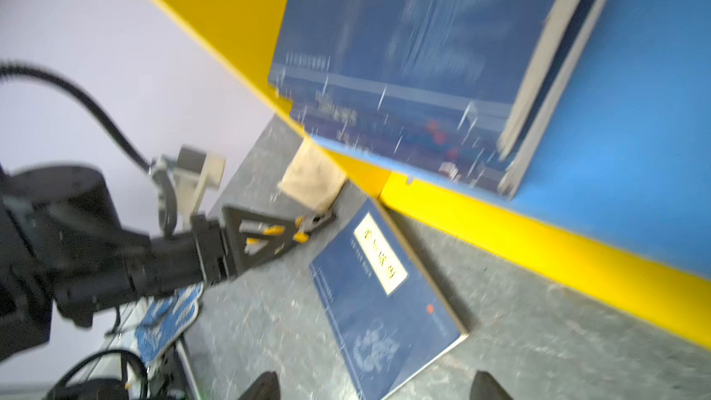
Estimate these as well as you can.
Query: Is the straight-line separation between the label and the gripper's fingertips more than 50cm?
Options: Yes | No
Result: No
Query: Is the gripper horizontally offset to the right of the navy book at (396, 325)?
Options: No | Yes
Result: No
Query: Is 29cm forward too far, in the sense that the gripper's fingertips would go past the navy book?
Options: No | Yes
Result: Yes
